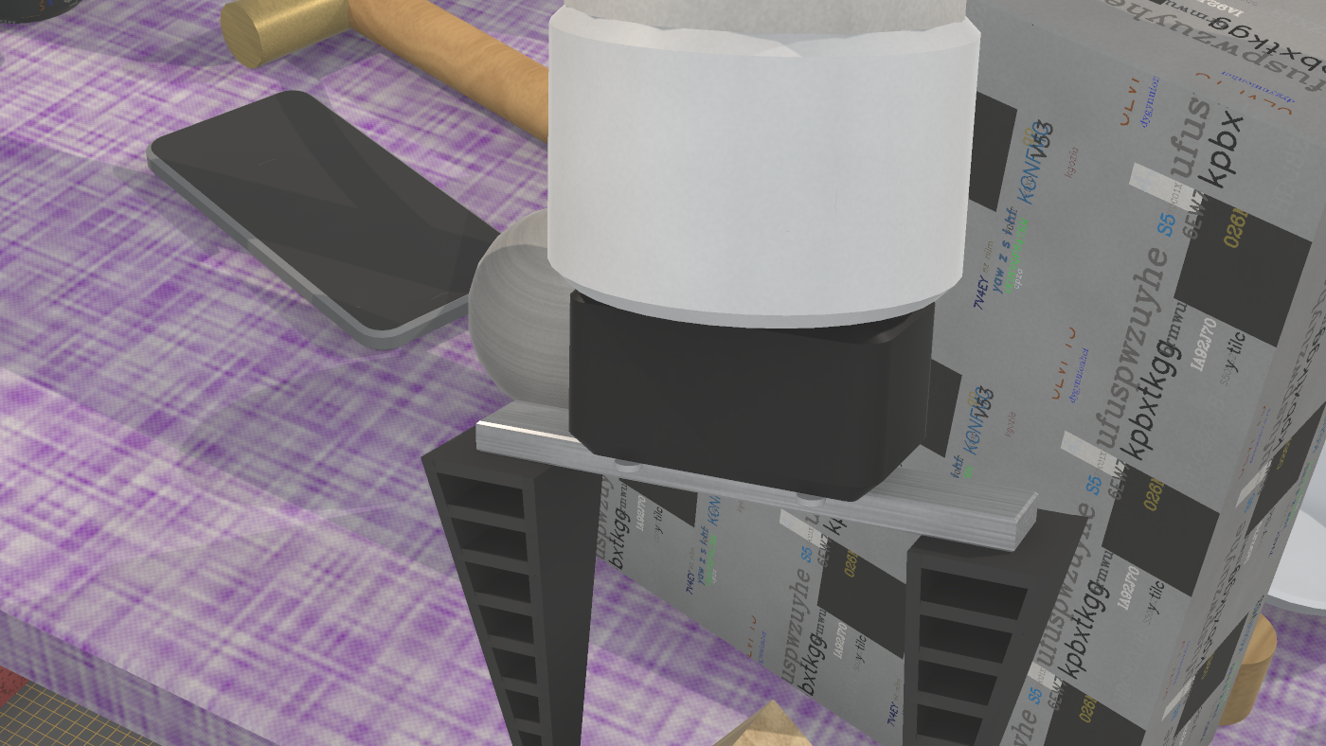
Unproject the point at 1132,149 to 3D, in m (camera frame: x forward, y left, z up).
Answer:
(0.367, -0.091, 0.043)

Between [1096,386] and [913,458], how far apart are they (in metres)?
0.060

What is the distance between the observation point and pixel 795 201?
288mm

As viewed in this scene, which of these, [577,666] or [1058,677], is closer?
[577,666]

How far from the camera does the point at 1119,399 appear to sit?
39.8 cm

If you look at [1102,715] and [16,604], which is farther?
[16,604]

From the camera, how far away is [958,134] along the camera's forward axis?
302 millimetres

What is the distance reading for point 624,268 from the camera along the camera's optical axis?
11.75 inches

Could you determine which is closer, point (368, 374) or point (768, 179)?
point (768, 179)

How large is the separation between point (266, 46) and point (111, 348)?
0.175m

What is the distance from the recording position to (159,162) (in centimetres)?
68.6

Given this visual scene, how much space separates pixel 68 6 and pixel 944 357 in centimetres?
48.2

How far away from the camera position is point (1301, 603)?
0.533 metres

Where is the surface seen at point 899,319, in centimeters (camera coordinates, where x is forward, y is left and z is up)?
(31.4, -3.9, 0.9)

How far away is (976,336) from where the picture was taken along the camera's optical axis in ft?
1.367

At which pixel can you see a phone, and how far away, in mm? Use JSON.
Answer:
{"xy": [331, 215], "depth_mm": 666}

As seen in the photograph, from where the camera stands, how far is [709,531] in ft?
1.684

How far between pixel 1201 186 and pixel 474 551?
0.504ft
